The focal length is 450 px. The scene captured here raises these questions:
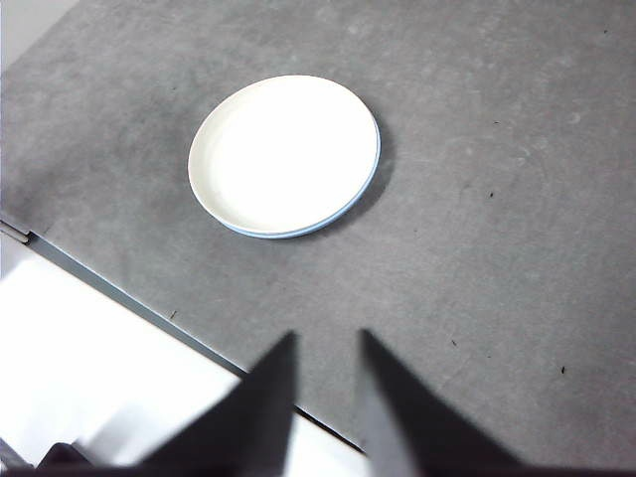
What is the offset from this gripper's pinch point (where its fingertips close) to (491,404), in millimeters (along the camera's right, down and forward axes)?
(126, 100, 224)

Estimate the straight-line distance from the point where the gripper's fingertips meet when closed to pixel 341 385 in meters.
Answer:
0.273

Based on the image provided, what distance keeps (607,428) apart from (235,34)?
612 millimetres

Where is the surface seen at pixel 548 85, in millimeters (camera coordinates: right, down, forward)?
(230, -157, 467)

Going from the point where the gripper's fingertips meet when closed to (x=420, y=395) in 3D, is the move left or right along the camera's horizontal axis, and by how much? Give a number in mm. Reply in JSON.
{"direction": "right", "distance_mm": 17}

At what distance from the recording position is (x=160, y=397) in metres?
0.409

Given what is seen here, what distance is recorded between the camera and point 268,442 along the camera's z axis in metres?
0.086

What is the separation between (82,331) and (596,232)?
1.631 ft

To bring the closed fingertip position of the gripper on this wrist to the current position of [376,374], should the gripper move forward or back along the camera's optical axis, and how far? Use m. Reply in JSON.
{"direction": "back", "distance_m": 0.029}

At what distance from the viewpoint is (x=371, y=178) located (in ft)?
1.448

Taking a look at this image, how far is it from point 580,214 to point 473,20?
0.278 metres

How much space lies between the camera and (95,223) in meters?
0.523

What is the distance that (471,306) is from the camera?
38.4 centimetres

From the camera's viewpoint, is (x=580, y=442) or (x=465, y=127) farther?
(x=465, y=127)

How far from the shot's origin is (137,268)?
480mm

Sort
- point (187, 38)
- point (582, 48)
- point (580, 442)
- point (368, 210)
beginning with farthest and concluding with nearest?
point (187, 38), point (582, 48), point (368, 210), point (580, 442)

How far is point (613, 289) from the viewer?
0.364 m

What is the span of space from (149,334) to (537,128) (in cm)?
43.4

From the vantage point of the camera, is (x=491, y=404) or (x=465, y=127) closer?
(x=491, y=404)

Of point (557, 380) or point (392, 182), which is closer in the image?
point (557, 380)

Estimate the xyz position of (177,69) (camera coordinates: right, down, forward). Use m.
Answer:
(-0.204, -0.231, 0.617)

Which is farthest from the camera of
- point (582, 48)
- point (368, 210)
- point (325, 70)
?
point (325, 70)

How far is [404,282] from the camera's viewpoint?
406mm

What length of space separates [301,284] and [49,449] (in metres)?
0.270

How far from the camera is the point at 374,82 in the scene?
0.525 meters

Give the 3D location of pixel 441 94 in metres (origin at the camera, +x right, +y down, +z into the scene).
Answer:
(0.127, -0.156, 0.494)

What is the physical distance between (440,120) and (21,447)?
522 millimetres
